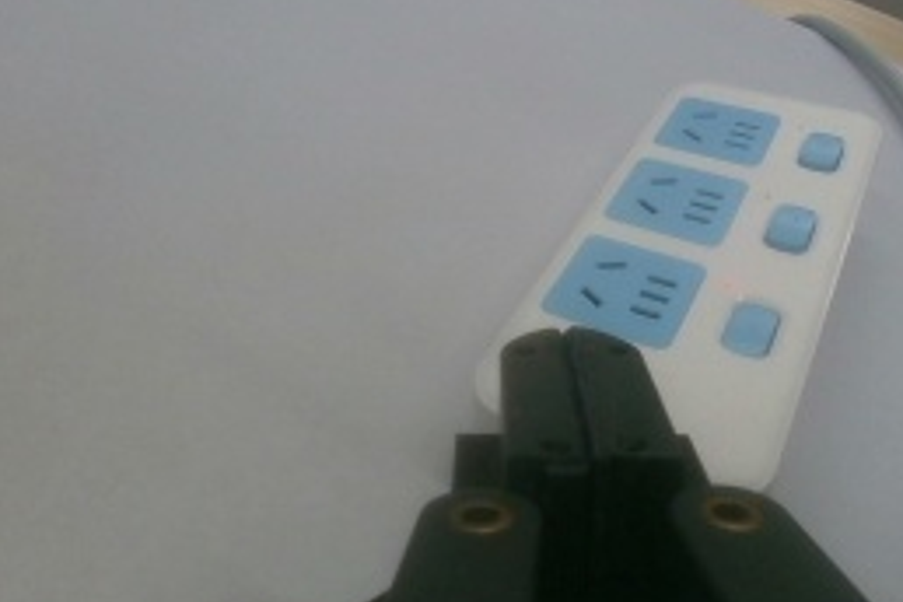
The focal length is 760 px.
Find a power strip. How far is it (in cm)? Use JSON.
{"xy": [694, 267], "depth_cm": 20.1}
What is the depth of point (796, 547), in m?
0.068
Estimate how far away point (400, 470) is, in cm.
19.3
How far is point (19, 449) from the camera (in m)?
0.182
